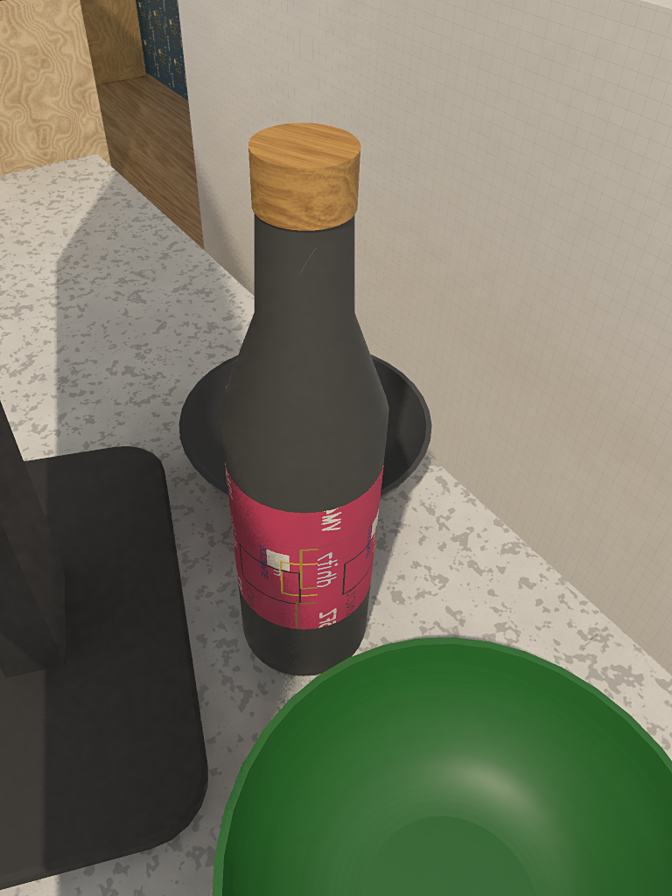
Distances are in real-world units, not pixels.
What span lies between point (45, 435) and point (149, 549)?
0.123 meters

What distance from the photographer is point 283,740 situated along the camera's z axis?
26.9 cm

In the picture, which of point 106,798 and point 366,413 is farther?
point 106,798

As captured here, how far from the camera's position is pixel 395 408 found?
43.4 cm

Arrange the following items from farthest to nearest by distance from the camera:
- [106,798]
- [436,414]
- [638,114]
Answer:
1. [436,414]
2. [638,114]
3. [106,798]

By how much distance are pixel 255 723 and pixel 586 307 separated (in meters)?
0.304

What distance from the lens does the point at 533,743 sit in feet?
0.962

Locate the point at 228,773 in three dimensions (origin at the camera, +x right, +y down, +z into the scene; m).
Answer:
(-0.044, 0.135, 0.304)

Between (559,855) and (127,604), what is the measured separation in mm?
213

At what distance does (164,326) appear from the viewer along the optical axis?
1.726 ft

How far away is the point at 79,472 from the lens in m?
0.409

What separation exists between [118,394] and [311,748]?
0.905ft

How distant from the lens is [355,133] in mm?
563

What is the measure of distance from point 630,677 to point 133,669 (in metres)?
0.227

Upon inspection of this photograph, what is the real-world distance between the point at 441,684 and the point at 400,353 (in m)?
0.378

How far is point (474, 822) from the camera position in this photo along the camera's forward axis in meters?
0.289

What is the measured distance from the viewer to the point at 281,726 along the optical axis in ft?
0.867

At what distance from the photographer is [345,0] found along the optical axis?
514mm

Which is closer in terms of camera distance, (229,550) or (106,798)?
(106,798)

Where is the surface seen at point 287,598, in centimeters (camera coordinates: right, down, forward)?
(-1.9, 6.0, 29.3)

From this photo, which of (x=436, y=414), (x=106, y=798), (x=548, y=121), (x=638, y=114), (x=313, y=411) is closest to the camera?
(x=313, y=411)

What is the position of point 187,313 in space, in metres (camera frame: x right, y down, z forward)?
(-0.109, -0.099, 0.539)
